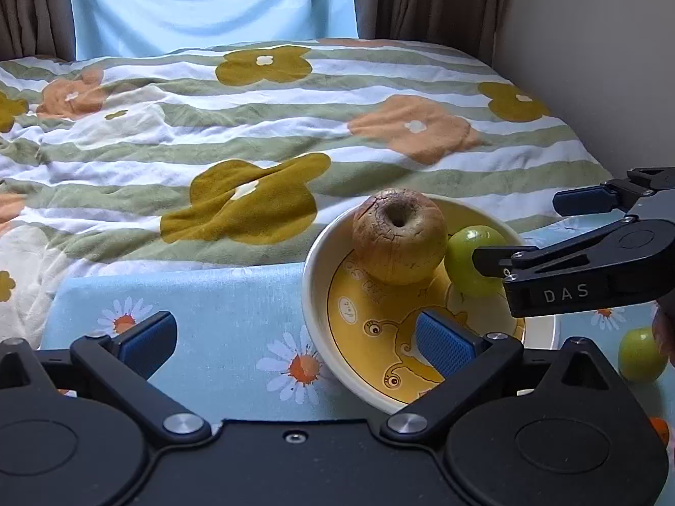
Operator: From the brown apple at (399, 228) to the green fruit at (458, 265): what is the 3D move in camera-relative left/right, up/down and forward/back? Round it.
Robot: Right by 5 centimeters, down by 3 centimeters, back by 0 centimeters
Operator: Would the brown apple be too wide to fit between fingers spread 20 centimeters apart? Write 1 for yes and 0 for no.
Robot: 0
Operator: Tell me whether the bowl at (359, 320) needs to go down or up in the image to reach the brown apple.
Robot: Up
